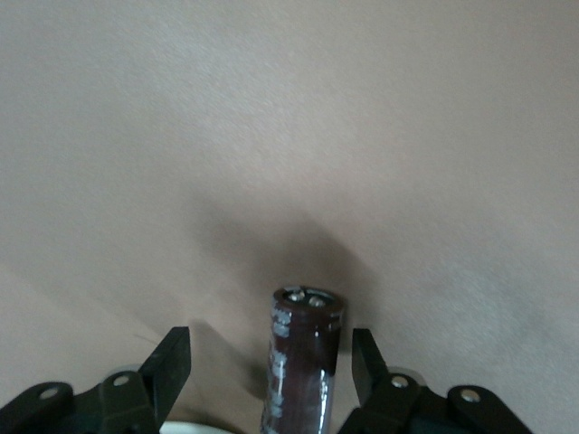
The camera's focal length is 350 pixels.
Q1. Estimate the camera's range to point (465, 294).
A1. ~15.2 cm

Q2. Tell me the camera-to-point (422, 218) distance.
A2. ~14.9 cm

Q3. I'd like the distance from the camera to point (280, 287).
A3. ~15.7 cm

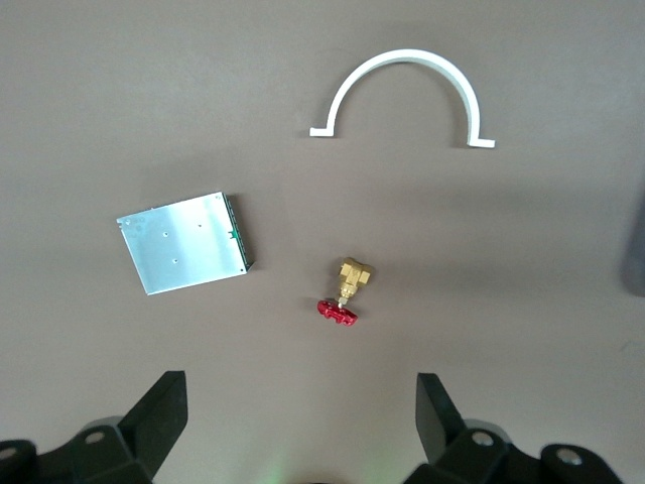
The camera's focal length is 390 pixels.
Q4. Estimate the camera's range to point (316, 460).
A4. ~56.9 cm

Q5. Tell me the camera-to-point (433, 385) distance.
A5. ~13.6 cm

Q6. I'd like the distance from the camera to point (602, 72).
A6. ~41.2 cm

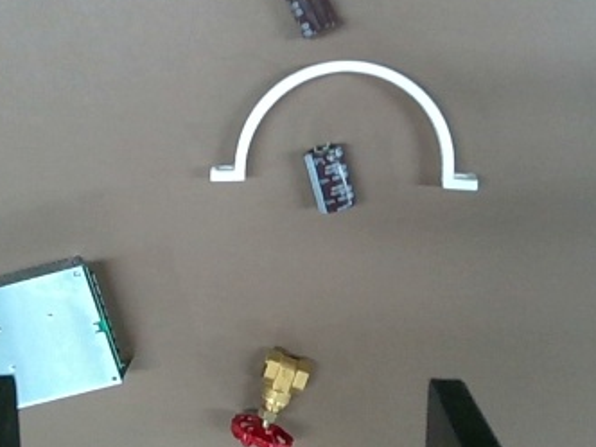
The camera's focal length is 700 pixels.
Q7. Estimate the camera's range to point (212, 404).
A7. ~59.0 cm

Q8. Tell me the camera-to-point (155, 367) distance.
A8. ~58.0 cm

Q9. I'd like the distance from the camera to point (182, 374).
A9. ~58.2 cm

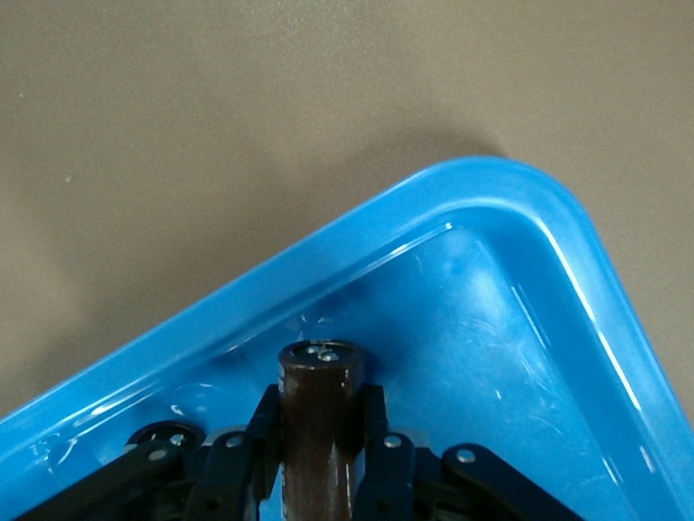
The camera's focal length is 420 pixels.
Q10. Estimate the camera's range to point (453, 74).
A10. ~13.7 cm

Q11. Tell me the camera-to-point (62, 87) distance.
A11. ~15.0 cm

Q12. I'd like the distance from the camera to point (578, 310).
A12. ~12.2 cm

